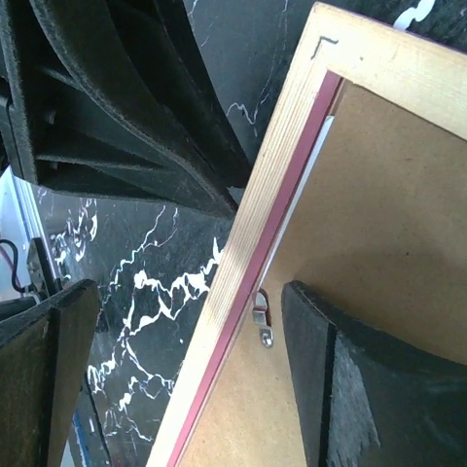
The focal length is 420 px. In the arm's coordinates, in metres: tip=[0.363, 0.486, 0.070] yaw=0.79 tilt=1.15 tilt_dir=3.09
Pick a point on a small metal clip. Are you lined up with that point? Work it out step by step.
Small metal clip: at (265, 322)
Going straight down, the gripper lands at: (243, 278)
Offset right in the image ≈ 0.004 m
Offset up in the image ≈ -0.018 m
Image right, in the arm's axes = (cos(yaw), sin(yaw)) = (cos(0.79), sin(0.79)) = (0.704, 0.710)
Image up, in the arm's axes = (-sin(yaw), cos(yaw)) = (-0.710, 0.704)
Move = offset right * image right + offset up * image up = 0.004 * (0.704, 0.710) + (-0.018) * (-0.710, 0.704) = (0.016, -0.010) m
Goal = tip + move = (0.363, 0.486) + (0.016, -0.010) = (0.379, 0.476) m
Distance to move = sqrt(0.016^2 + (-0.010)^2) = 0.019 m
Lined up (within 0.02 m)? 0.019 < 0.02, so yes
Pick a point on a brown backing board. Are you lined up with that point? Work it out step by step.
Brown backing board: at (458, 224)
Going straight down, the gripper lands at: (243, 278)
Offset right in the image ≈ 0.076 m
Offset up in the image ≈ 0.026 m
Image right, in the arm's axes = (cos(yaw), sin(yaw)) = (cos(0.79), sin(0.79)) = (0.704, 0.710)
Image up, in the arm's axes = (-sin(yaw), cos(yaw)) = (-0.710, 0.704)
Move = offset right * image right + offset up * image up = 0.076 * (0.704, 0.710) + 0.026 * (-0.710, 0.704) = (0.035, 0.072) m
Goal = tip + move = (0.363, 0.486) + (0.035, 0.072) = (0.398, 0.558) m
Distance to move = sqrt(0.035^2 + 0.072^2) = 0.080 m
Lined up (within 0.02 m)? 0.080 >= 0.02, so no
